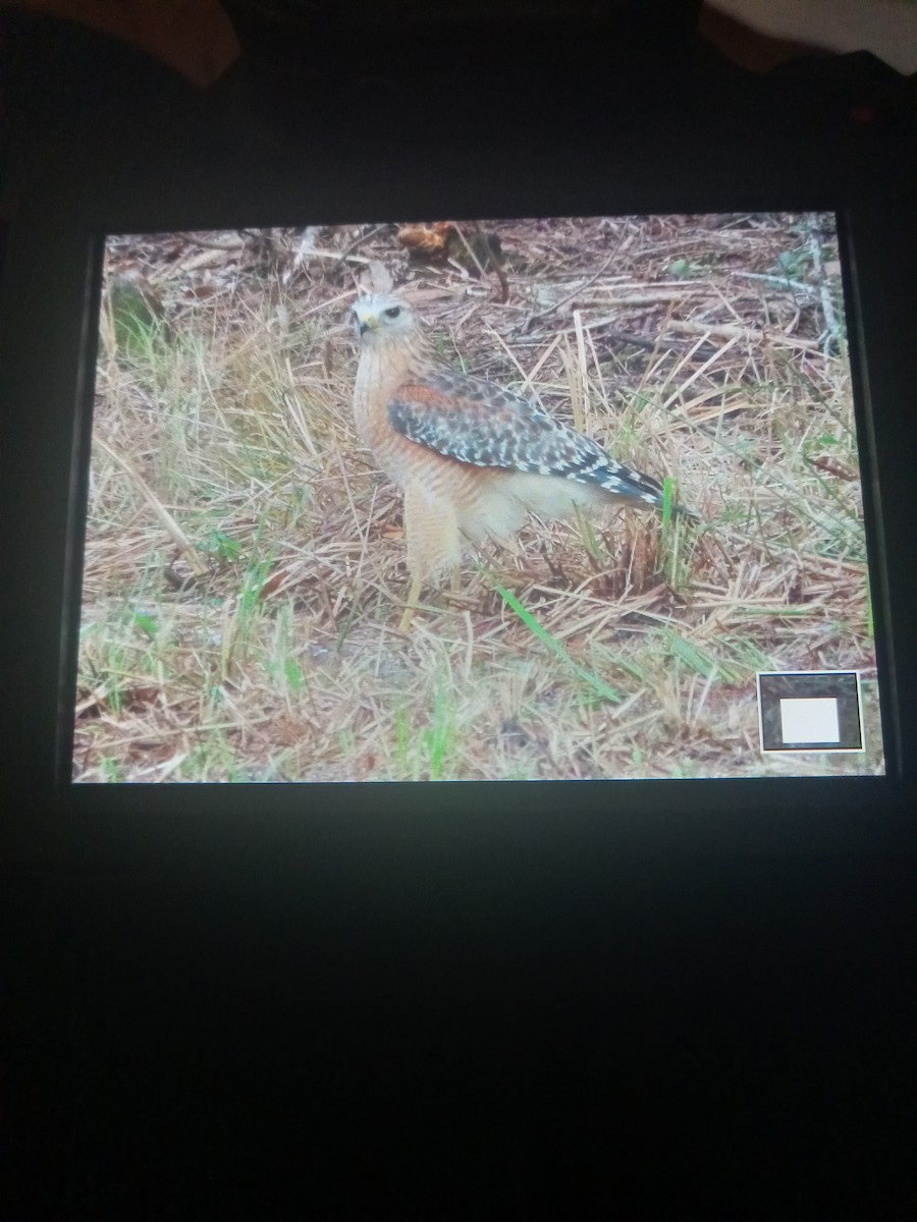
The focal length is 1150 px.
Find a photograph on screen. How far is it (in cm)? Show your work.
Position in the image: (476, 506)
Endpoints: (85, 524), (861, 494)
Size in pixels = √((861 - 85)² + (524 - 494)²) = 777 px
Physical size ≈ 6.2 cm
Depth = focal length × physical size / size in pixels = 1150 × 6.2 / 777 = 9.2 cm
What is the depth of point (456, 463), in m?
0.093
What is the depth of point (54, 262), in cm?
9.5
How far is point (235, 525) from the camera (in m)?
0.092
